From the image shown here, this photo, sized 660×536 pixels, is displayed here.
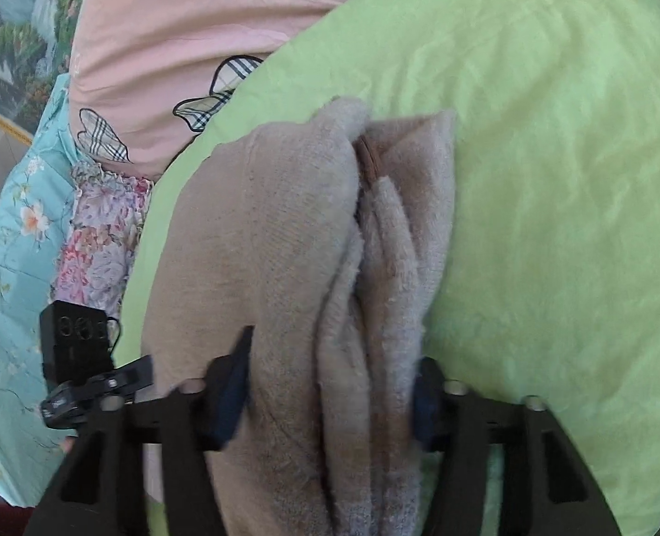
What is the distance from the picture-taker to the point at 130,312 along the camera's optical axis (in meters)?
0.491

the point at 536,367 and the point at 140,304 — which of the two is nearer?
the point at 536,367

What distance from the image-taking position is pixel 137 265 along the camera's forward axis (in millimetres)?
534

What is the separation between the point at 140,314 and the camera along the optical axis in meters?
0.420

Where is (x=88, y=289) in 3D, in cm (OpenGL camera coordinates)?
(-58.9, -5.9, -51.4)

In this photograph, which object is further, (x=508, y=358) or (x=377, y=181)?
(x=377, y=181)

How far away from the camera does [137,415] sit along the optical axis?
6.5 centimetres

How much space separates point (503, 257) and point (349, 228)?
0.203 feet

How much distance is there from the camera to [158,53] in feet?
0.847

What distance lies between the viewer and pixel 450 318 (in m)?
0.107

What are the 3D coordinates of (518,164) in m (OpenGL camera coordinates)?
(0.082, 0.044, -0.098)

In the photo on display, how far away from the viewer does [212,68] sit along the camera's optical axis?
0.984ft

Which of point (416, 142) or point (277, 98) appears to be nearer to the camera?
point (416, 142)

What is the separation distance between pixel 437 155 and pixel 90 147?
2.564 ft

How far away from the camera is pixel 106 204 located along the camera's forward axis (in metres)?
0.551

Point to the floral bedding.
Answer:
[5, 278]

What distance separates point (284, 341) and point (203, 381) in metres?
0.031

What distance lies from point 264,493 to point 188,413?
1.82 inches
